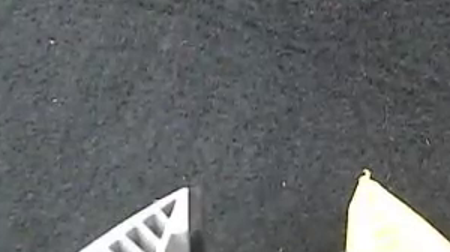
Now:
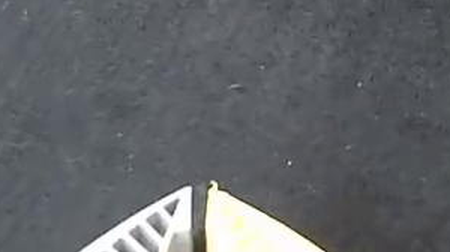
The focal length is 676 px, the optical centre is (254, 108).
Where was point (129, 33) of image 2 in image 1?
[46, 158]
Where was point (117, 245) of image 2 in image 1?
on the gripper
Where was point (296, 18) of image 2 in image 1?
[215, 123]
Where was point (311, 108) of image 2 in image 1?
[238, 213]
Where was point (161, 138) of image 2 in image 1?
out of view
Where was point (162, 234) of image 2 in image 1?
on the gripper
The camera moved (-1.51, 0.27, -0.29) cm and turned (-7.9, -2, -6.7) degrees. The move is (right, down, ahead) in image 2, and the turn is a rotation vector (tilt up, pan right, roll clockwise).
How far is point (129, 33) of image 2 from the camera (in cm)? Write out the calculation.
Match in image 1: (46, 158)
Lens distortion: small
Without the rotation = (46, 158) rotated by (7.9, 2, 6.7) degrees = (72, 42)
Disparity in x = 72 - 129 = -57 px
Pixels from centre = 72 - 254 = -182 px
Depth = (focal length · move right - pixels from centre · move ahead) / disparity = (676 · (-1.51) - (-182) · (-0.29)) / (-57) = (-1020.76 - 52.78) / (-57) = -1073.54 / (-57) = 18.8 cm
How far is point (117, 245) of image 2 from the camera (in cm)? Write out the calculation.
Match in image 1: it moves with the camera, so can't triangulate
Depth ≈ 11.4 cm
